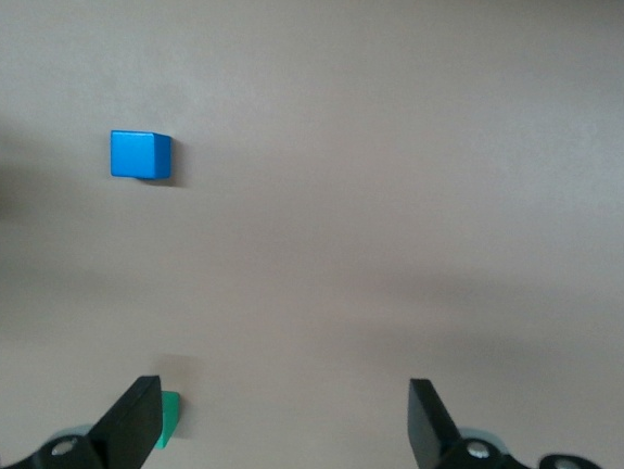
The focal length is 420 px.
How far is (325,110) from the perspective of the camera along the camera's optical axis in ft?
1.630

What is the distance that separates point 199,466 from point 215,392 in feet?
0.375

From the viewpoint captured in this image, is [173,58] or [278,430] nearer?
[173,58]

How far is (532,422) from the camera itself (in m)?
0.556

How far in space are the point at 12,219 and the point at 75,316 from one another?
14.3 centimetres

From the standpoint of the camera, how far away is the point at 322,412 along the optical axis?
0.558m

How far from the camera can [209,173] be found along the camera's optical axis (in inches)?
20.09

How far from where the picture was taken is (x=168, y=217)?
0.520m

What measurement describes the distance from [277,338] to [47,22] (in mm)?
464

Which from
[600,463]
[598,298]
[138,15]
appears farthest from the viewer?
[600,463]

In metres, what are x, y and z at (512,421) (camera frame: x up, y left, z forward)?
(-0.252, -0.270, 0.556)

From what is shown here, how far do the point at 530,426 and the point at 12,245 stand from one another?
2.346 ft

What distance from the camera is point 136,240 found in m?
0.525

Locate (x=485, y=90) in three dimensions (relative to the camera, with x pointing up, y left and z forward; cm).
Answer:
(16.9, -20.4, 49.0)

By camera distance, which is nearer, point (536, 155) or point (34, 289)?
point (536, 155)

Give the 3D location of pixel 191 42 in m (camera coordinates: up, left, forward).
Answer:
(0.222, 0.140, 0.487)

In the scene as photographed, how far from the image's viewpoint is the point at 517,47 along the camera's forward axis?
0.482m

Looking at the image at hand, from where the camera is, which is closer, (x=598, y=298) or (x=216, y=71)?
(x=216, y=71)

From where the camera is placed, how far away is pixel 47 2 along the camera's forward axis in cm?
48.2

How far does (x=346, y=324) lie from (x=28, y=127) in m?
0.456

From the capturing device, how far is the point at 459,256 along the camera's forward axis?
522mm

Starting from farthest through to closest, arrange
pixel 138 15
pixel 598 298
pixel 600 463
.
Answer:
pixel 600 463
pixel 598 298
pixel 138 15

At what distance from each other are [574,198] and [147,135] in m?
0.510
